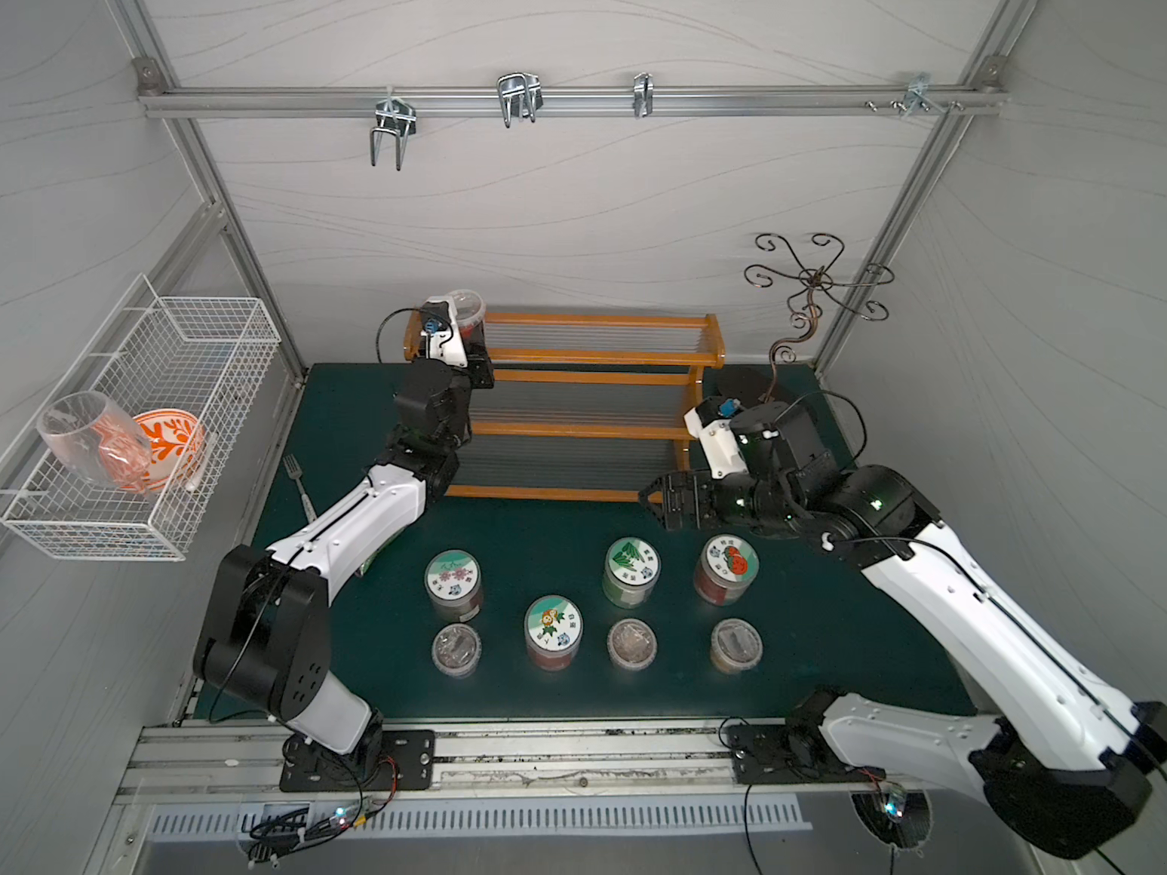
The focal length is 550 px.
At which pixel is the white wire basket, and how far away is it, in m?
(118, 461), 0.567 m
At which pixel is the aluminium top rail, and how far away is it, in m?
(155, 100), 0.790 m
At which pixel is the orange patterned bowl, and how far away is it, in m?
(177, 438), 0.692 m
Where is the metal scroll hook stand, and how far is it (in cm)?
(818, 284), 93.0 cm
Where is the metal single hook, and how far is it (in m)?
(643, 99), 0.808 m
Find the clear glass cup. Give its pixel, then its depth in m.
(85, 430), 0.488 m
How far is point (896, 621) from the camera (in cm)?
47.0
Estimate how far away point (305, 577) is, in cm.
45.6
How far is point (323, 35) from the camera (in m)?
0.774
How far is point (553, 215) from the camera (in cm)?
99.6
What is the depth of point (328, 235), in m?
1.032
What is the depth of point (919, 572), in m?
0.434
